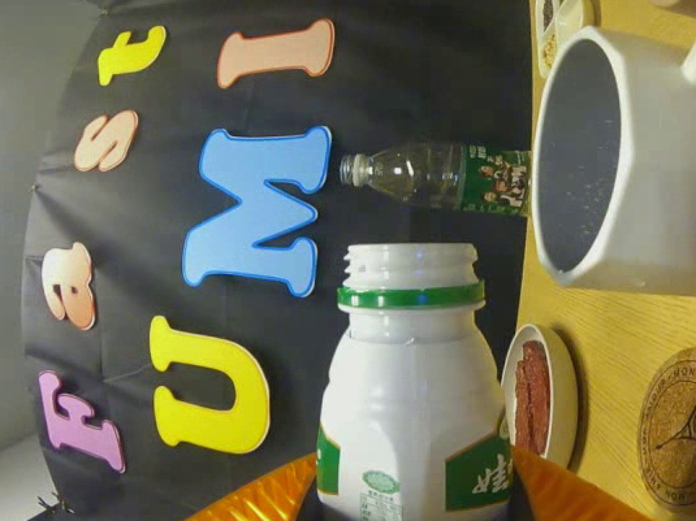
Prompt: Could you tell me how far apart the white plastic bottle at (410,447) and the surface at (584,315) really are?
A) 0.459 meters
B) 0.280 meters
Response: B

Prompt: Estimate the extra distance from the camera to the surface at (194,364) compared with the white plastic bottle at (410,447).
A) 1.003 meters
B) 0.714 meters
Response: B

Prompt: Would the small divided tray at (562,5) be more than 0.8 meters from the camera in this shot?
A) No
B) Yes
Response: A

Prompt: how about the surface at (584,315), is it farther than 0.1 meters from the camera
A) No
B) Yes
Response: B

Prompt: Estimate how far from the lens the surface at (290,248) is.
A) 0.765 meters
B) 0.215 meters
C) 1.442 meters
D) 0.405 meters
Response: A

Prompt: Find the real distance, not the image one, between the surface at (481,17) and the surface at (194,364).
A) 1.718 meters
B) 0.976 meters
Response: B

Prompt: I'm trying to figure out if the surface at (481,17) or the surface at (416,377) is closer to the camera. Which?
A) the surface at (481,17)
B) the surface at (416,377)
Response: B

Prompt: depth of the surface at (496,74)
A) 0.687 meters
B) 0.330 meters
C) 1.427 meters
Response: A

